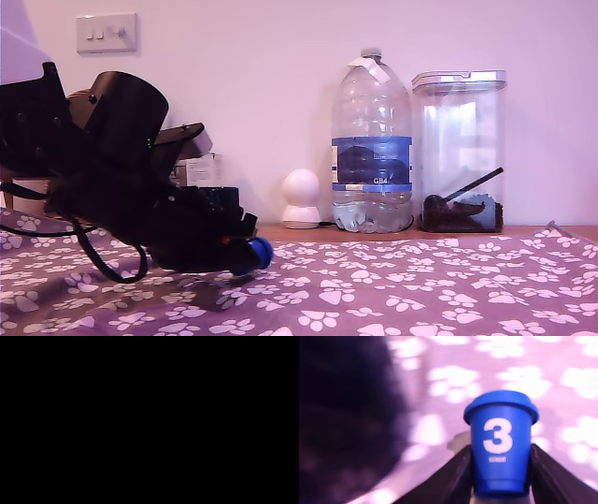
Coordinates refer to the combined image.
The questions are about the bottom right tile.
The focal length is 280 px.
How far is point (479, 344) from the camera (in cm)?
20.5
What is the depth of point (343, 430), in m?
0.10
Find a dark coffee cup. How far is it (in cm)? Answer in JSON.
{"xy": [331, 364], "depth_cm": 8.1}
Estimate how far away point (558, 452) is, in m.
0.15
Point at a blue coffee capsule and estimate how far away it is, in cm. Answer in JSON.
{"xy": [500, 451], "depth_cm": 11.2}
